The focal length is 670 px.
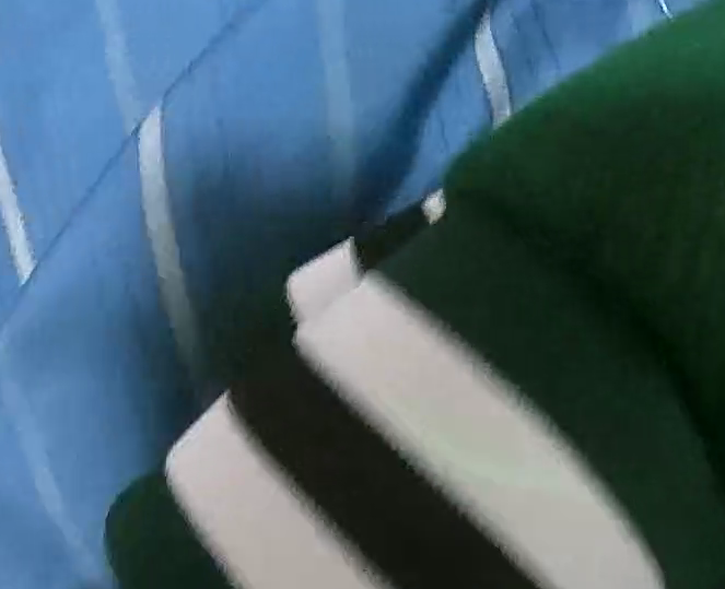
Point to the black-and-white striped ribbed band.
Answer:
(499, 455)

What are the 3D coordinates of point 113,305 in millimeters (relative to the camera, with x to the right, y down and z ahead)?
(-39, 1, 98)

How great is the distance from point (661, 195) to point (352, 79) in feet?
0.157

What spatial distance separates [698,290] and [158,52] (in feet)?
0.285

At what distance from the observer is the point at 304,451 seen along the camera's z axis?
0.075 meters

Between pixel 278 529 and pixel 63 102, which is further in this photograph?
pixel 63 102

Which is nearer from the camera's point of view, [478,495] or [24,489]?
[478,495]

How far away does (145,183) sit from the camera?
97mm

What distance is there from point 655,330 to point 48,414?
3.61 inches

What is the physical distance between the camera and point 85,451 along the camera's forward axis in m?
0.099

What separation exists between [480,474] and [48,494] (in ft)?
0.242

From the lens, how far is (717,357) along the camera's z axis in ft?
0.246

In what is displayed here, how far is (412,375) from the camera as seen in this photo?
0.242 ft

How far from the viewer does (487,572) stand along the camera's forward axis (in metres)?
0.068

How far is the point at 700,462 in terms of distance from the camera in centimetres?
7.3

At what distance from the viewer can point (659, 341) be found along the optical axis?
0.250 ft

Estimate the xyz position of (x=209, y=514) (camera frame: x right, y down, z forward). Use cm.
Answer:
(-2.0, 2.6, 7.7)

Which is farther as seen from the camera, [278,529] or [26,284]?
[26,284]
